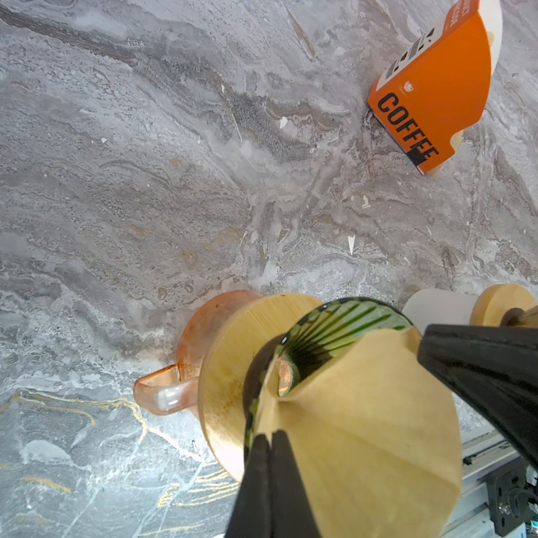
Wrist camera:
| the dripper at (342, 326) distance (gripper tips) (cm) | 5.8 |
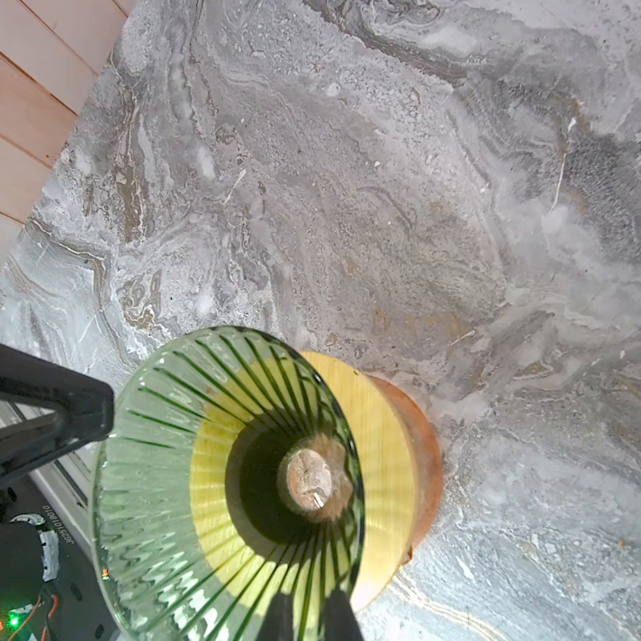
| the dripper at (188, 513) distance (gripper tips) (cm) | 8.2 |
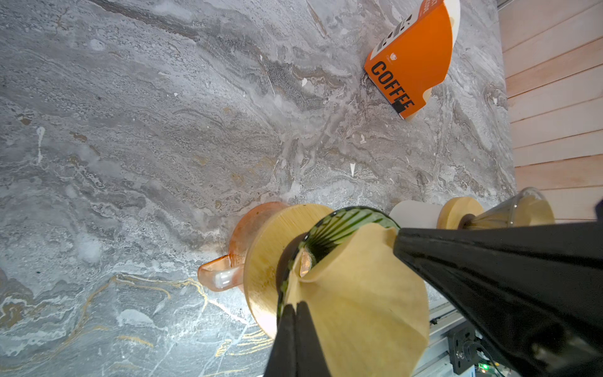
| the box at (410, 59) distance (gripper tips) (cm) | 34.1 |
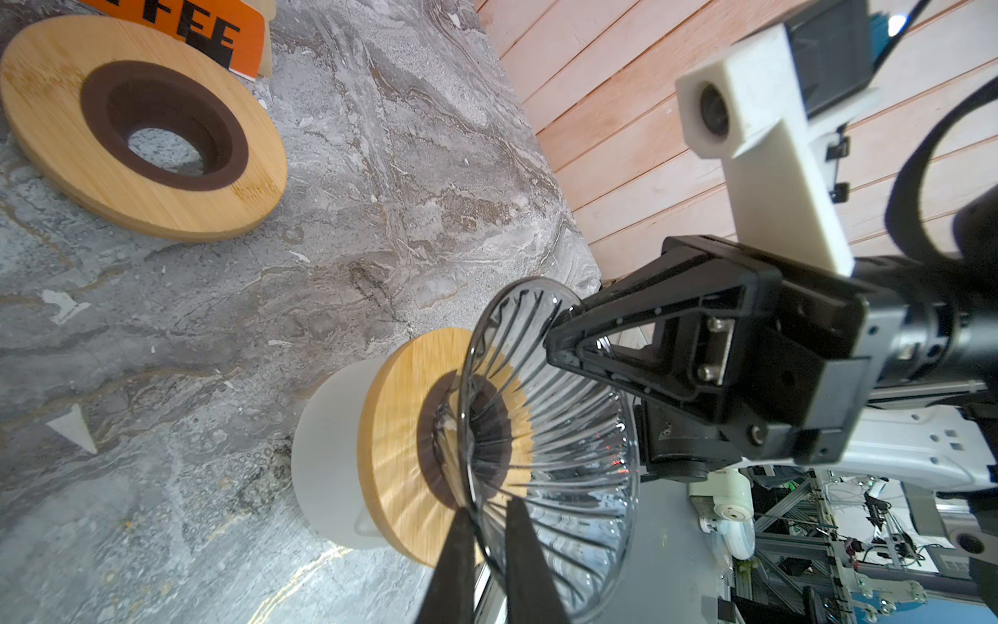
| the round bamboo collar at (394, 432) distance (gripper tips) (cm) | 5.5 |
